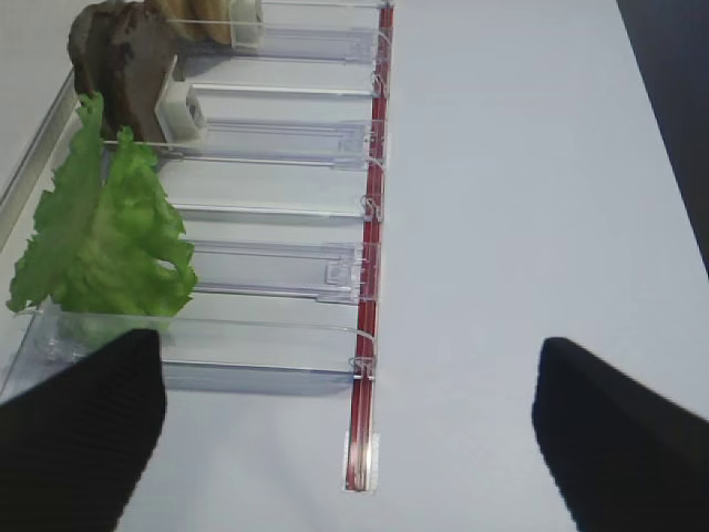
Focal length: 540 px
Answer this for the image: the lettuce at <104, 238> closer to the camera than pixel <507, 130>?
Yes.
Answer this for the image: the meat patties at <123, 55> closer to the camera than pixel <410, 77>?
Yes.
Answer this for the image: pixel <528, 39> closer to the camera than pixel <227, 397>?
No.
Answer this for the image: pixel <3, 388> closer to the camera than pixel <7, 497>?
No.
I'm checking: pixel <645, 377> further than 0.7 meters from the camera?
No.
